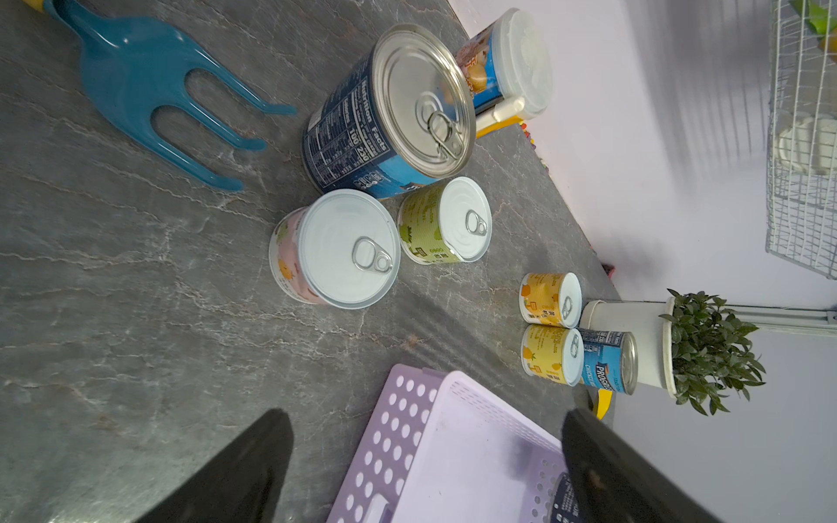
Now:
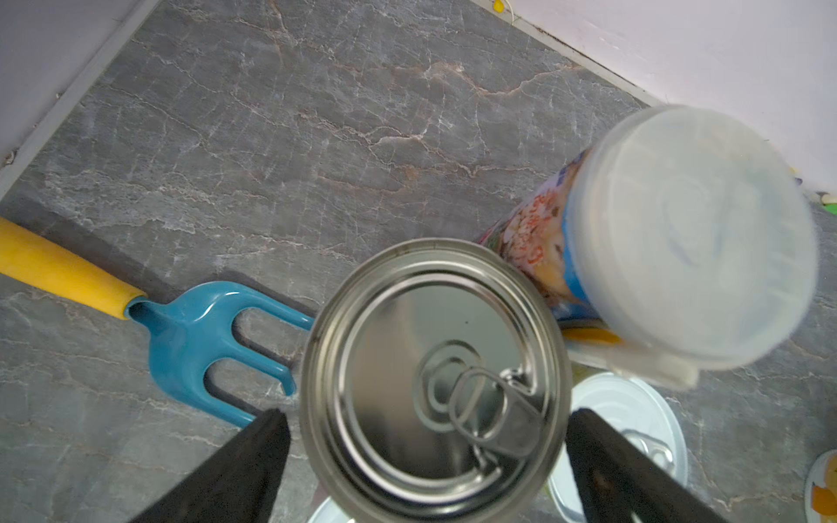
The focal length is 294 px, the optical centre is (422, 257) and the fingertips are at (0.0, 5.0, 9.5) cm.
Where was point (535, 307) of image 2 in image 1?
[466, 90]
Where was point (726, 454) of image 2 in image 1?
[495, 267]
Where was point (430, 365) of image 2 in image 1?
[421, 102]
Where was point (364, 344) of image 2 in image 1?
[393, 73]
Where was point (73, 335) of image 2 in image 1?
out of view
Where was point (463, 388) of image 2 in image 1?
[434, 119]
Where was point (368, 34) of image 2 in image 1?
out of view
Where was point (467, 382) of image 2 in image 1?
[436, 117]
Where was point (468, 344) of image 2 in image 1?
[437, 99]
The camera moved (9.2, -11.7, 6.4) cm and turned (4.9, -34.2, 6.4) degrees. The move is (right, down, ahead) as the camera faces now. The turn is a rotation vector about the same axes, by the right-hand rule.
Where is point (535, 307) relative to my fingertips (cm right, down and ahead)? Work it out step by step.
Match in image 1: (466, 90)
Lens distortion: small, but non-square pixels can throw off triangulation
Depth by eye ≈ 9.9 cm
Right of the camera = (x - centre x) · depth / focal length = (535 - 422) · 9.9 / 294 = 3.8 cm
Down from the camera = (y - centre y) · depth / focal length = (307 - 257) · 9.9 / 294 = 1.7 cm
Offset = (right, down, depth) - fingertips = (3.8, 1.7, 9.9) - (0.0, 5.0, 9.5) = (3.8, -3.3, 0.4) cm
Is that point where the fingertips would close? no
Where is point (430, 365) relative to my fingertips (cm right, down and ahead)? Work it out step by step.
Match in image 1: (421, 102)
Lens distortion: small, but non-square pixels can throw off triangulation
Depth by eye ≈ 9.6 cm
Right of the camera ≈ 0.3 cm
Down from the camera ≈ 3.3 cm
Offset = (right, down, depth) - fingertips = (0.3, 3.3, 9.6) - (0.0, 5.0, 9.5) = (0.3, -1.7, 0.1) cm
Is that point where the fingertips would close? maybe
